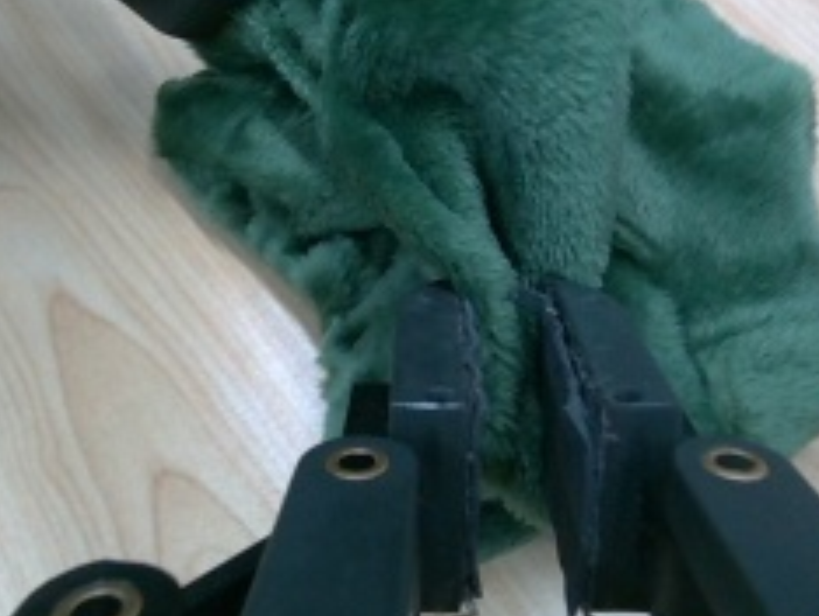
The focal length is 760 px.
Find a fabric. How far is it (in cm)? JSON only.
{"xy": [502, 124], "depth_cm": 11.0}
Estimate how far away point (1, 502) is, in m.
0.16
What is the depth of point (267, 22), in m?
0.16
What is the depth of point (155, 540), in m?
0.16
